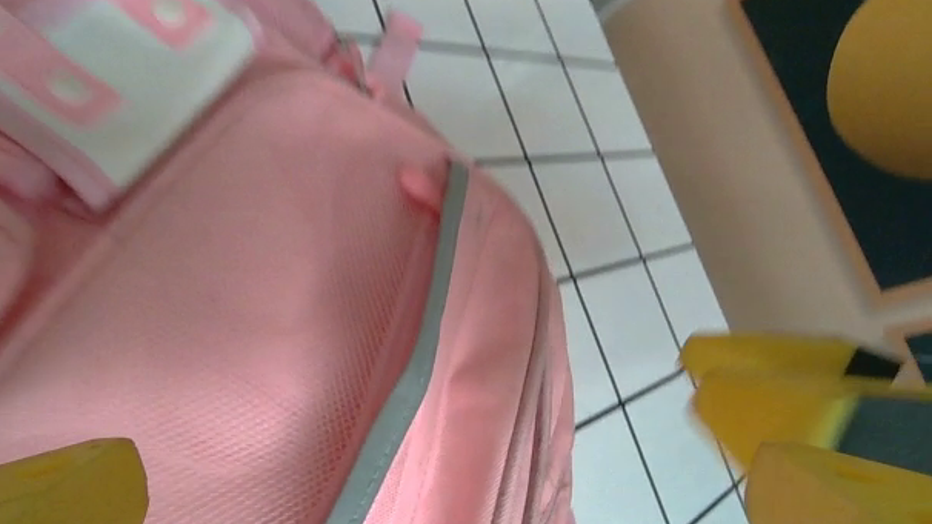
<question>Which one is the hand closer to, the pink strap at (x=394, y=56) or the bag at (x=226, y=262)? Tell me briefly.</question>
<answer>The bag — that one's closer.</answer>
